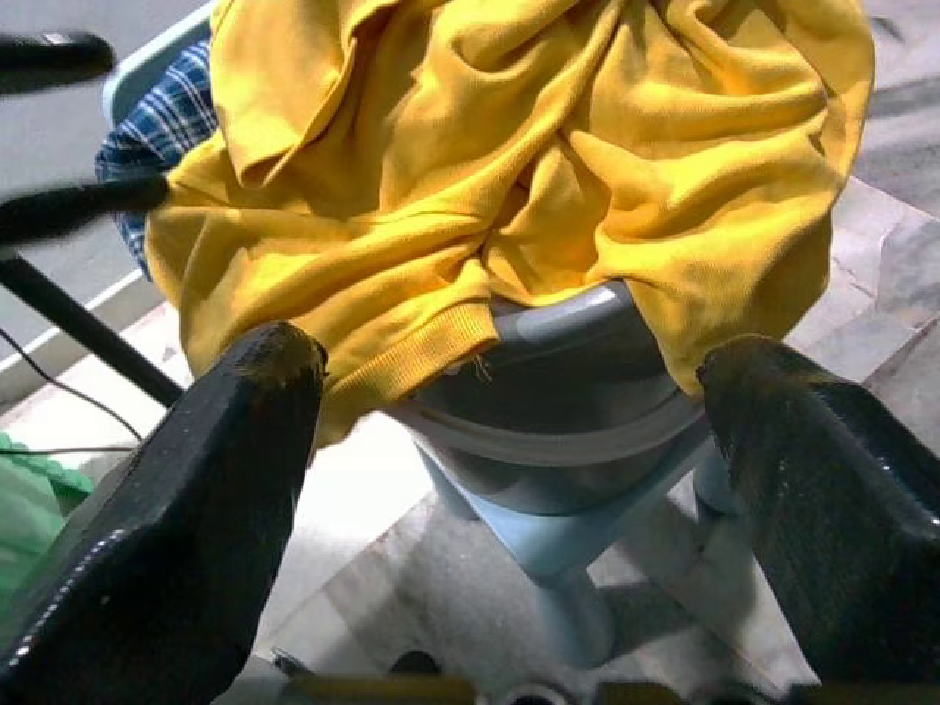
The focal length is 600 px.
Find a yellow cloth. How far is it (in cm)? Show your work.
Location: (422, 157)
Edge pixels: (150, 222), (829, 222)
Apparent size = 829 − 150 = 679 px
Actual size ≈ 27.5 cm
Depth = focal length × actual size ÷ apparent size = 600 × 27.5 ÷ 679 = 24.3 cm
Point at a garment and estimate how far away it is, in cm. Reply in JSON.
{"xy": [174, 116], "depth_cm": 32.6}
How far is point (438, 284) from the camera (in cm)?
22.8
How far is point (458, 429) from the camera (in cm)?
26.5
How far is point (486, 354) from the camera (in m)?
0.224
